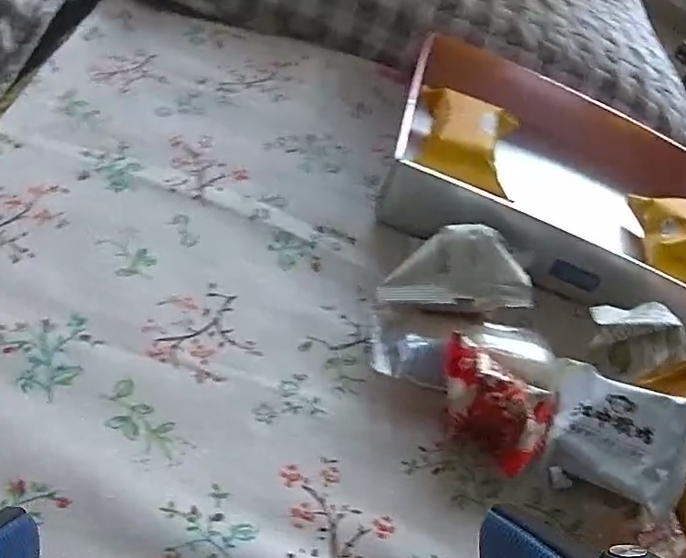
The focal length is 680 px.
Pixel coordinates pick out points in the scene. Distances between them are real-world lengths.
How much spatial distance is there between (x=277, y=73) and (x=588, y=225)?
9.76 inches

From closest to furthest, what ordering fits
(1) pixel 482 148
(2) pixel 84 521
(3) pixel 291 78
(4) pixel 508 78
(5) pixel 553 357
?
(2) pixel 84 521
(5) pixel 553 357
(1) pixel 482 148
(3) pixel 291 78
(4) pixel 508 78

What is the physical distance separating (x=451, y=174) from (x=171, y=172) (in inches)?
6.47

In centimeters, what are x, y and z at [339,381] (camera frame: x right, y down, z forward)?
(-0.1, 4.8, 32.0)

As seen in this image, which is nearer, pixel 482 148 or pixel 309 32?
pixel 482 148

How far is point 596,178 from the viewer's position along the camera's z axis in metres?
0.520

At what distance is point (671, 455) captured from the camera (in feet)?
0.944

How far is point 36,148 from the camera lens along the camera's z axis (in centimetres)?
36.0

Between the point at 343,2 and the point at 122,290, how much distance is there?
317 millimetres

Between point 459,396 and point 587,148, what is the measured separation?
1.060ft

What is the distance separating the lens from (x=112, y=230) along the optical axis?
1.109ft

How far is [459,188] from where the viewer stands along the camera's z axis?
0.374m

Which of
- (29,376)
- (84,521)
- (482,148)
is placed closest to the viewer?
(84,521)

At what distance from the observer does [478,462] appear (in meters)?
0.313

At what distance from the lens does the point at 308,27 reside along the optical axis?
522mm

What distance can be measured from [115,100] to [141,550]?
0.941 feet

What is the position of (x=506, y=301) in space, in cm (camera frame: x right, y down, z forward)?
(8.1, 1.0, 33.3)

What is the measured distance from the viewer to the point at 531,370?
336 mm

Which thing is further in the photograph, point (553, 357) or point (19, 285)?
point (553, 357)

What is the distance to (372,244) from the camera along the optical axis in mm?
391

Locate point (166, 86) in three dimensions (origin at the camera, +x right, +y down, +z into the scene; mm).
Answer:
(-115, -130, 433)

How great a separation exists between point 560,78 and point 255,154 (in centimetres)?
27.9

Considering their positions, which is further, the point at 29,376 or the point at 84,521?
the point at 29,376
